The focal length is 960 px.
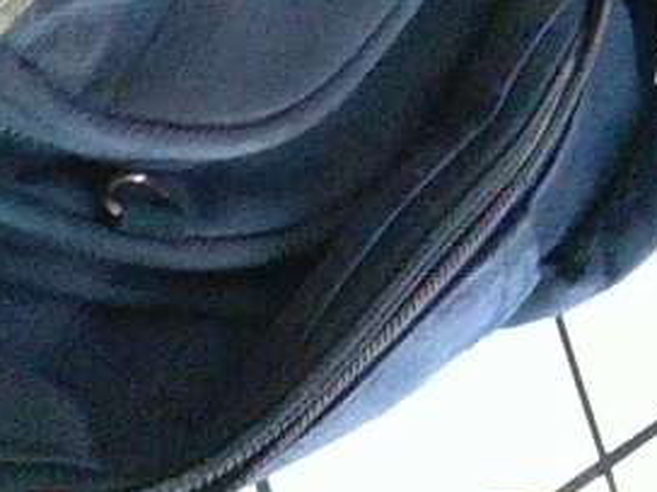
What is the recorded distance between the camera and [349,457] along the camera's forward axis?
0.682 ft

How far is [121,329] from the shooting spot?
0.445 feet

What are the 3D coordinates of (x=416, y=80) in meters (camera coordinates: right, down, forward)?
(0.015, -0.028, 0.164)

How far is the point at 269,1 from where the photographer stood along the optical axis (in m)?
0.136

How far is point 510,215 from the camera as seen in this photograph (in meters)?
0.161

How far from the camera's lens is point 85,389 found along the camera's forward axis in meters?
0.130

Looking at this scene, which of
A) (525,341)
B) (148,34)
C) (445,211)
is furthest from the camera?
(525,341)

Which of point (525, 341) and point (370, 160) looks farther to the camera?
point (525, 341)

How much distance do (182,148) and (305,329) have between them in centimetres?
3.3

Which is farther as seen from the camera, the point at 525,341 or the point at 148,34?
the point at 525,341

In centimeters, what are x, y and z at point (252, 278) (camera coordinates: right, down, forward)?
(-1.2, 0.5, 14.6)

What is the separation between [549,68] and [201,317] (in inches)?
2.91

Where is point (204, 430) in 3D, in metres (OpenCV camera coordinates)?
(-0.017, 0.025, 0.132)

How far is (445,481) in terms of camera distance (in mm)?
224

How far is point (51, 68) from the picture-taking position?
0.113 meters

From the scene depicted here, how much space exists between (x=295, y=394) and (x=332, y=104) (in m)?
0.042

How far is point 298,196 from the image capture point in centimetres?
14.7

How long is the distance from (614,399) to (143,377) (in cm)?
16.6

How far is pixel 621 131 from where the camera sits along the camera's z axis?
0.645 feet

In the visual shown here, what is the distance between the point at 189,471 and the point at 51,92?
5.2cm

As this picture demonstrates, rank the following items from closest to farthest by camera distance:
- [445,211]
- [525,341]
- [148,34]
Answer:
[148,34], [445,211], [525,341]

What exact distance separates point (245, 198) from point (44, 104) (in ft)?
0.124
